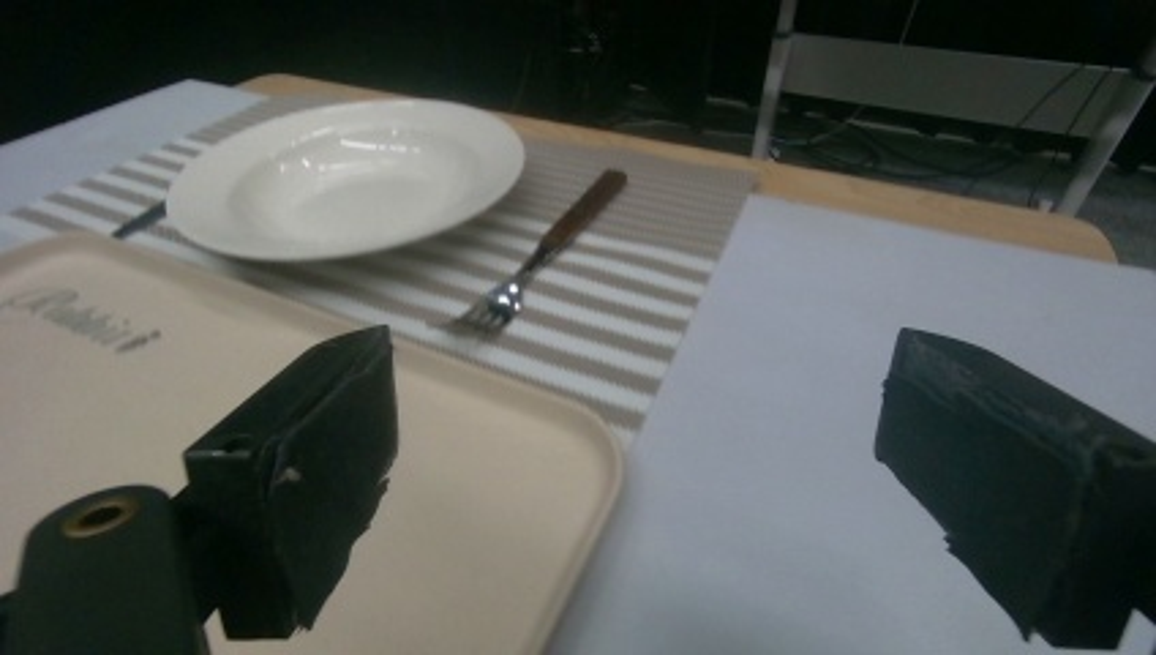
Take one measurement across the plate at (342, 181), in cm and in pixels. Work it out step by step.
Real size ≈ 20.7 cm
Opposite edges: (167, 209), (522, 150)
Size in pixels = √((522 − 167)² + (209 − 150)²) = 360 px
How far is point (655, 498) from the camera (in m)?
0.228
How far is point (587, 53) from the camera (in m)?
1.807
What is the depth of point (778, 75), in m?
1.561
